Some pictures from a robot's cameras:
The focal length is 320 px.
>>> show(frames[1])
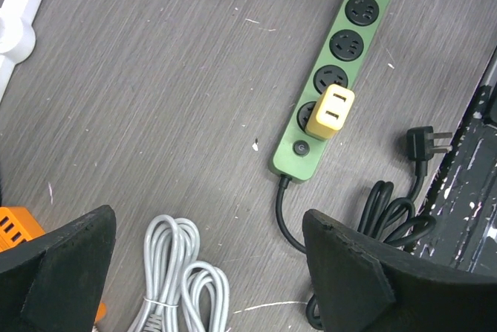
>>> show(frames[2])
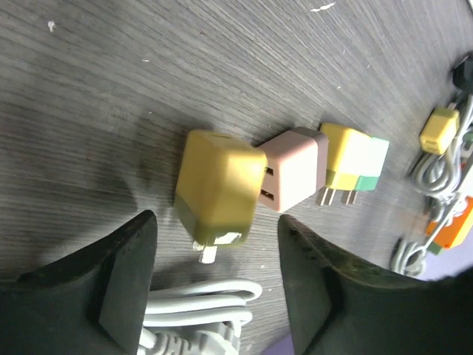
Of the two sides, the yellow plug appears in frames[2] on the right.
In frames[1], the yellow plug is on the right.
